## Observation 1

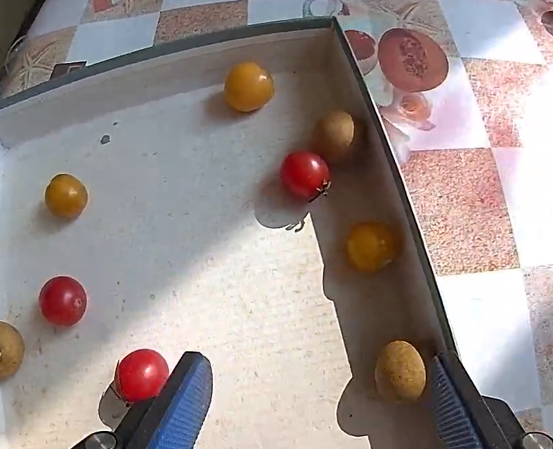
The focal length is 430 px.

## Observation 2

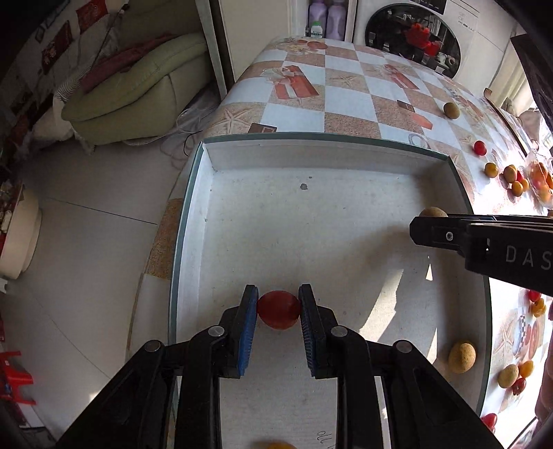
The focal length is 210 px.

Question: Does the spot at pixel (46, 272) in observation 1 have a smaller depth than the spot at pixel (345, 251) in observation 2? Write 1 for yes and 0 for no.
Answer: 0

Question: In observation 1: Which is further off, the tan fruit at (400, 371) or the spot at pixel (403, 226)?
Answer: The spot at pixel (403, 226).

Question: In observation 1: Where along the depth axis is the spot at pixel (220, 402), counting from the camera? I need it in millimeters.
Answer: 165 millimeters.

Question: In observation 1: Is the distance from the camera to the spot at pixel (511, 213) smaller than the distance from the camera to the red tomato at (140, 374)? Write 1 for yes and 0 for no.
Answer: 0

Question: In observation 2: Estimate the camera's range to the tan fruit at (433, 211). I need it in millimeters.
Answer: 119 millimeters.

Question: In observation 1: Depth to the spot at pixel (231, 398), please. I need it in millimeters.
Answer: 165 millimeters.

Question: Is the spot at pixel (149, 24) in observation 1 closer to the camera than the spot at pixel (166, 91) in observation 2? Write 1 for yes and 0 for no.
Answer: 1

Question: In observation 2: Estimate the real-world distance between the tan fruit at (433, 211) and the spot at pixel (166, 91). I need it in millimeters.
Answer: 936 millimeters.

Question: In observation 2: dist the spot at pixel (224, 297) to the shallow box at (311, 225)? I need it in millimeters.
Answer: 78 millimeters.

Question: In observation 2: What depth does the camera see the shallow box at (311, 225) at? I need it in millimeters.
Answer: 150 millimeters.

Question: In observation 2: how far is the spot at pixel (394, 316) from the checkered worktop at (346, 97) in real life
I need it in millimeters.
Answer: 247 millimeters.

